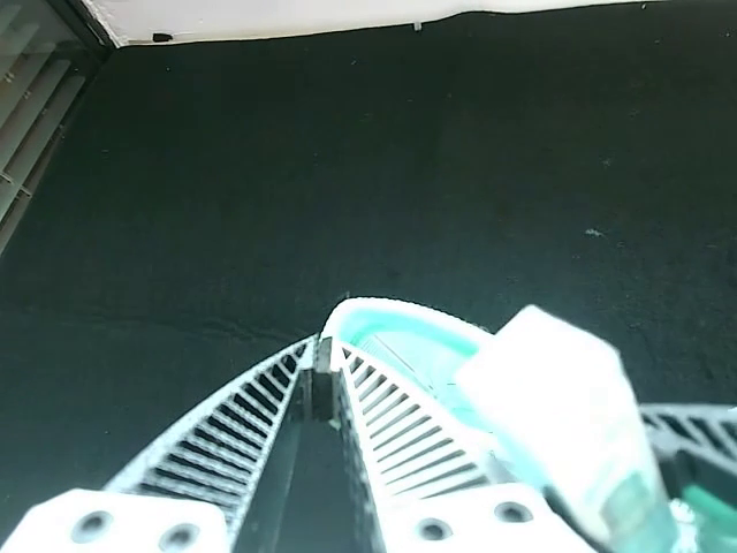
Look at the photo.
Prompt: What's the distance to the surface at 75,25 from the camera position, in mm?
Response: 597 millimetres

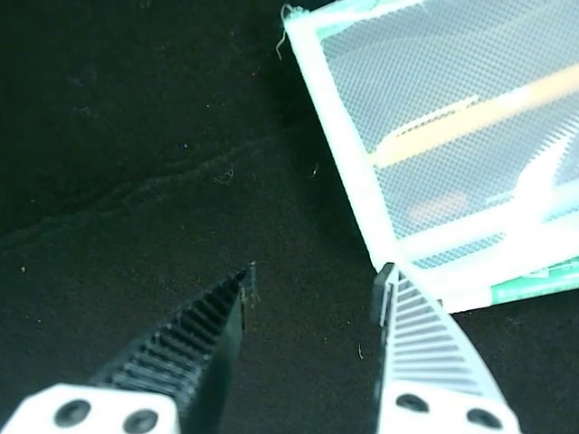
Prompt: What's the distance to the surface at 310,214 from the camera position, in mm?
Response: 208 millimetres

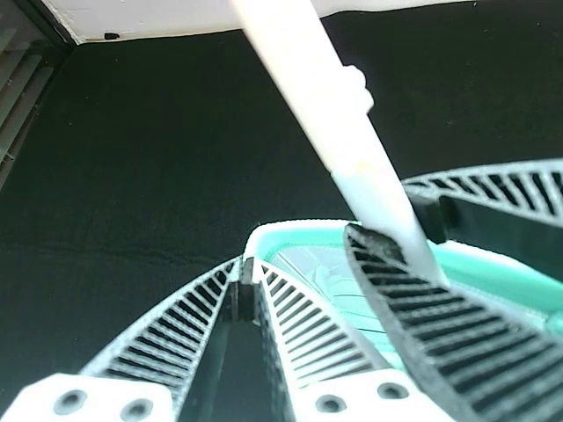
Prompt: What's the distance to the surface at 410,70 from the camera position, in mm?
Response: 466 millimetres

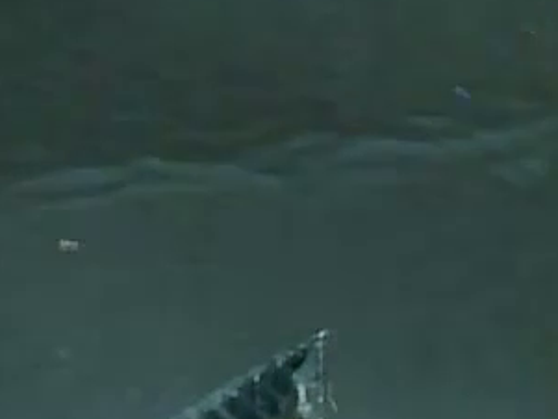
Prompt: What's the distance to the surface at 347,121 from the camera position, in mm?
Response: 224 millimetres

